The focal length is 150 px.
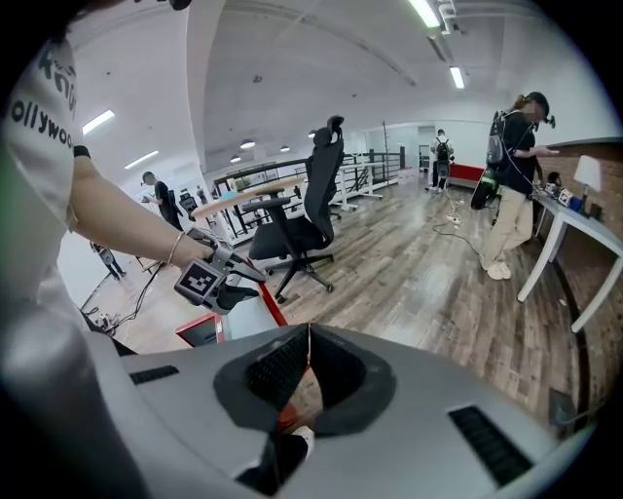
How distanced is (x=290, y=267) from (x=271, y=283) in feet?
0.874

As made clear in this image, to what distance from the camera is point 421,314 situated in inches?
29.99

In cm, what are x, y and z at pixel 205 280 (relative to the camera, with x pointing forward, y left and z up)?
(20.0, 16.2, -4.3)

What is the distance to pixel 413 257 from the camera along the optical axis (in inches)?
48.12

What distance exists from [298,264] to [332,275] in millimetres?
307

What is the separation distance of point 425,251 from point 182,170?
7250mm

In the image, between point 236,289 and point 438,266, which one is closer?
point 236,289

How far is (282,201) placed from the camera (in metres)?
0.672

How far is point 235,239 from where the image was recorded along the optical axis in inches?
83.05

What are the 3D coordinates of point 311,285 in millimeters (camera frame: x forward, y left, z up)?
(1195, -6, -269)

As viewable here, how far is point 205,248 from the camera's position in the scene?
239 mm

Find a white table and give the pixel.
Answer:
[586, 223]

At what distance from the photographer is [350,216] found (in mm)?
2295

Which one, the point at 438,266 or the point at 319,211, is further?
the point at 438,266

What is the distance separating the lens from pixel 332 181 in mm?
761

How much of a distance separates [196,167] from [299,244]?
6353mm

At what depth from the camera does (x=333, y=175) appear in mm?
740

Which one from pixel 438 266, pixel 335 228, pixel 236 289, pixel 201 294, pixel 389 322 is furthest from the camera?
pixel 335 228
